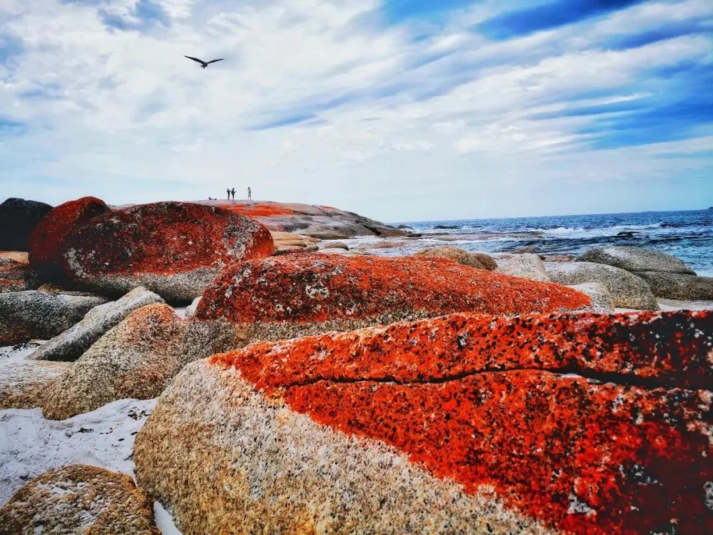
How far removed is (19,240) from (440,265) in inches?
609

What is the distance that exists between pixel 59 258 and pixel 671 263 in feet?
54.1

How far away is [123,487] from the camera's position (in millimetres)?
3166

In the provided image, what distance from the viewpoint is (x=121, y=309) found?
6711mm

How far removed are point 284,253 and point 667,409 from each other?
13.9 m

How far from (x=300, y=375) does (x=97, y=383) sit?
3394 mm

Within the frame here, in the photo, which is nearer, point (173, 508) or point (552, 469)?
point (552, 469)

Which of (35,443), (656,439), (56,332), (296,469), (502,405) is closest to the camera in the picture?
(656,439)

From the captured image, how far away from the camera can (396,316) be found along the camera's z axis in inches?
173

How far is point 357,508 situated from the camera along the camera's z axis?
2133 mm

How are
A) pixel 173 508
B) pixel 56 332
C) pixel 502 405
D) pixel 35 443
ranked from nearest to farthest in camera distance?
pixel 502 405 → pixel 173 508 → pixel 35 443 → pixel 56 332

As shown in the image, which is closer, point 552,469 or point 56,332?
point 552,469

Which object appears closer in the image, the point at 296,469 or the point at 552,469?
the point at 552,469

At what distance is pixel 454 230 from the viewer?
70000 millimetres

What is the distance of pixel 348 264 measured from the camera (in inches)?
187

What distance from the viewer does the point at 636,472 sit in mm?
1599

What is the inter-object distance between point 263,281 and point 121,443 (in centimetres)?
200

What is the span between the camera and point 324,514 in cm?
221

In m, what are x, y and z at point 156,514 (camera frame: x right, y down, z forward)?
(-1.40, 1.72, 3.05)

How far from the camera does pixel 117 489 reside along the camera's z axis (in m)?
3.15

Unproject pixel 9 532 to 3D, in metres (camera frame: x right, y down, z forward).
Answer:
(-2.28, 1.74, 2.87)

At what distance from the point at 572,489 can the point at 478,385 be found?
561 millimetres

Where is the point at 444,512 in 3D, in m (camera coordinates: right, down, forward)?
(0.38, 1.07, 1.90)
